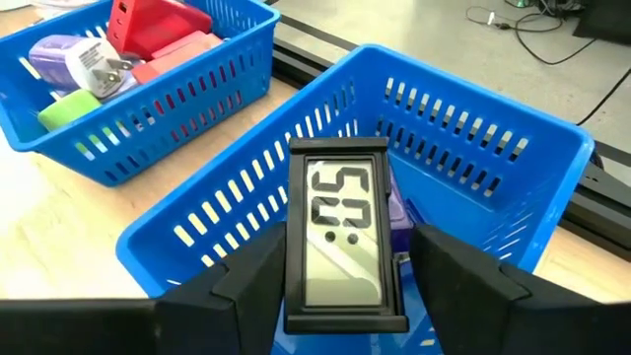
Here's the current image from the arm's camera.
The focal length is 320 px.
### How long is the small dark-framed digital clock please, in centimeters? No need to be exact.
6 cm

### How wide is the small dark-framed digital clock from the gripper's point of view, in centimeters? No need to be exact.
3 cm

